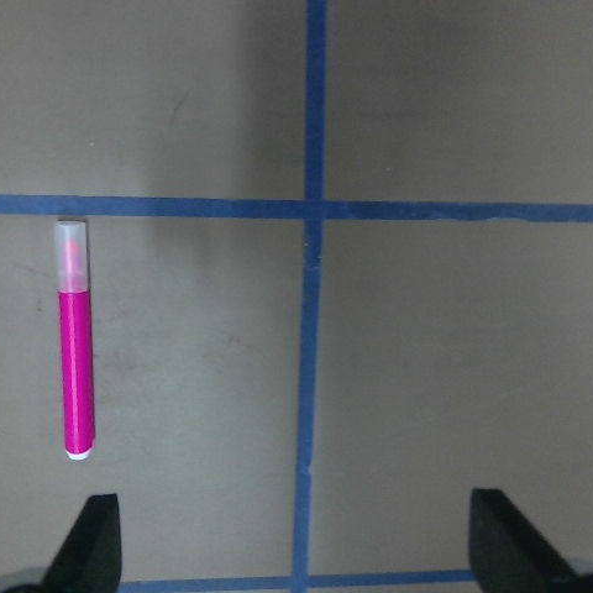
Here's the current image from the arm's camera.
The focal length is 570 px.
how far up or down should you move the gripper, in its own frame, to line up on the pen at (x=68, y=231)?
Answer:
Shift 0.076 meters up.
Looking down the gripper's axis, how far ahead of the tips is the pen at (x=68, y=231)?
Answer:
Still 0.141 meters.
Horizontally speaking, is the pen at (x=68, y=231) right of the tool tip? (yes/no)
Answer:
no
